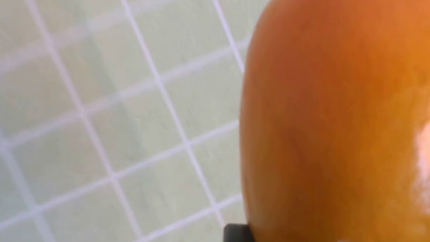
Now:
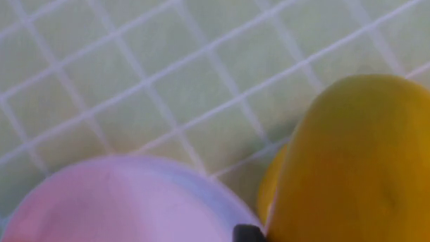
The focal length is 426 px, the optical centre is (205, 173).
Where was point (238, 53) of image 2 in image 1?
out of view
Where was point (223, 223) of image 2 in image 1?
out of view
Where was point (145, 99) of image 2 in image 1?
out of view
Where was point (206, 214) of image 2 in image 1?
out of view
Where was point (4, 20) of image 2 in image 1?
out of view
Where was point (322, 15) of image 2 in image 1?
hidden
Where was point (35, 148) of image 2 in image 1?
out of view
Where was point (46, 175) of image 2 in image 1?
out of view
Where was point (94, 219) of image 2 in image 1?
out of view
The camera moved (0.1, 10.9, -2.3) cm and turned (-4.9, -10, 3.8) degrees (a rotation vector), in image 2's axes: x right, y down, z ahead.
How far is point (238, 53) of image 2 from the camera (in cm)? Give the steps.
Same point in image 1: out of view, so can't triangulate
Depth ≈ 27.9 cm
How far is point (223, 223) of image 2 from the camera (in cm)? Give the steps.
Same point in image 1: out of view, so can't triangulate
Depth ≈ 28.0 cm
